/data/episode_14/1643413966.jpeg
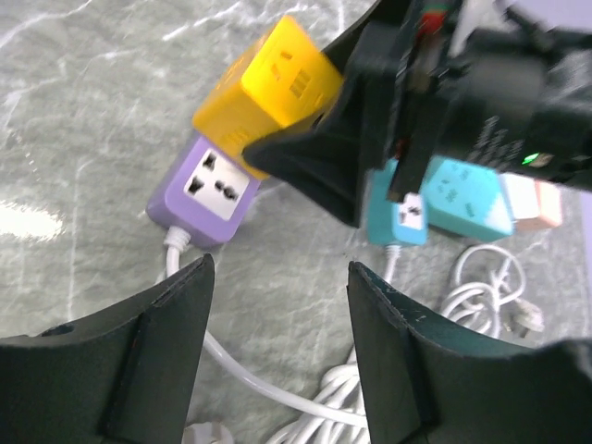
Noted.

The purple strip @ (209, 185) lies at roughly 218 mm from the camera.
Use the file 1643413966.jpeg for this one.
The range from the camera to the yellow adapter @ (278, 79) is 179 mm.
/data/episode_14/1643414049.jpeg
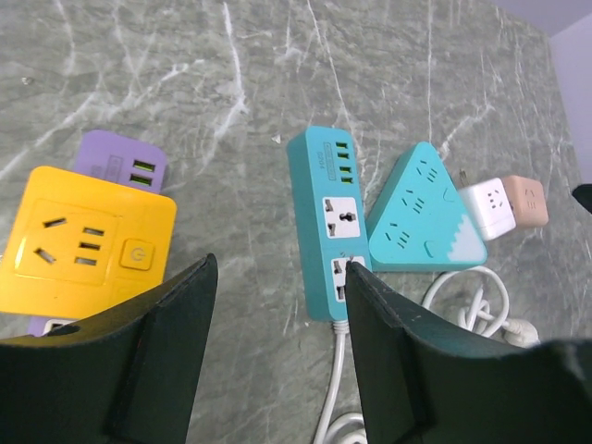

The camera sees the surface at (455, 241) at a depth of 339 mm.
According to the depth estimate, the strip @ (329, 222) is 287 mm from the camera.
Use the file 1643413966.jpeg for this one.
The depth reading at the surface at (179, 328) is 107 mm.
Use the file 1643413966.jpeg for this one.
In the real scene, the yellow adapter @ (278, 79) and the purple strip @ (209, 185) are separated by 76 mm, point to point.
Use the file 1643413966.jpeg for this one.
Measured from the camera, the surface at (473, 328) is 408 mm away.
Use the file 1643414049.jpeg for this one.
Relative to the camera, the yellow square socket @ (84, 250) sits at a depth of 147 mm.
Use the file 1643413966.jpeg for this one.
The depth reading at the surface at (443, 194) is 361 mm.
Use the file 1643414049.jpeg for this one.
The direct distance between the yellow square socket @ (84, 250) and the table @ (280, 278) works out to 165 mm.
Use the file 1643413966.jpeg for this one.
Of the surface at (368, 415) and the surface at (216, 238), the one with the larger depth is the surface at (216, 238).
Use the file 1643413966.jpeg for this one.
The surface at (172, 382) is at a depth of 102 mm.
